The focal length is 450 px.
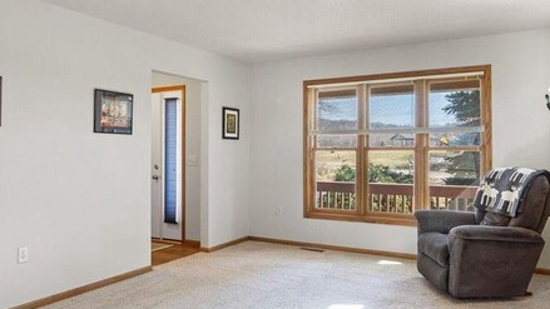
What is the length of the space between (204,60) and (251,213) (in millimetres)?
2047

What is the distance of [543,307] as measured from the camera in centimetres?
317

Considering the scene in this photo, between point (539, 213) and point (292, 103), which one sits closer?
point (539, 213)

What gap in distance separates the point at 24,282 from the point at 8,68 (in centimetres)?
155

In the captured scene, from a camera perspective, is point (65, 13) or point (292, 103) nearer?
point (65, 13)

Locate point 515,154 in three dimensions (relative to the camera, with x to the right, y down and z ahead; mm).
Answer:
(2331, 0, 4187)

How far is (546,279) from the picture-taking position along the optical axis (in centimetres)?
387

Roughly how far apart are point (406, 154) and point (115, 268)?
3.14m

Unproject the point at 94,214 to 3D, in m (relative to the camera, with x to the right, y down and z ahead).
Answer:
(-1.53, 0.51, 3.91)

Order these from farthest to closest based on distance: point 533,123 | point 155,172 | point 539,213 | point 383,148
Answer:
point 155,172, point 383,148, point 533,123, point 539,213

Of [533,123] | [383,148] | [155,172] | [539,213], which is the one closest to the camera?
[539,213]

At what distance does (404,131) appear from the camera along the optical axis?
482 cm

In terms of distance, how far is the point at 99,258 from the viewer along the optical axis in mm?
3952

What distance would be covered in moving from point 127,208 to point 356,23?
269 cm

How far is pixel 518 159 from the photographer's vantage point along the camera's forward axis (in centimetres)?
418

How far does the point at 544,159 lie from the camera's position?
13.4ft

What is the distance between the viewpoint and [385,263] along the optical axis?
4.54 meters

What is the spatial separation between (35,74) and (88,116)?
1.74ft

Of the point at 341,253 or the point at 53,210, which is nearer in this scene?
the point at 53,210

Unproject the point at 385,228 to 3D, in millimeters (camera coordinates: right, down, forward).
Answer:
(1228, 819, 4899)

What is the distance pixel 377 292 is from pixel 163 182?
3399 mm

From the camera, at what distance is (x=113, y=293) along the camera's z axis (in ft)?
12.3

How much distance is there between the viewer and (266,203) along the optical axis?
5746mm
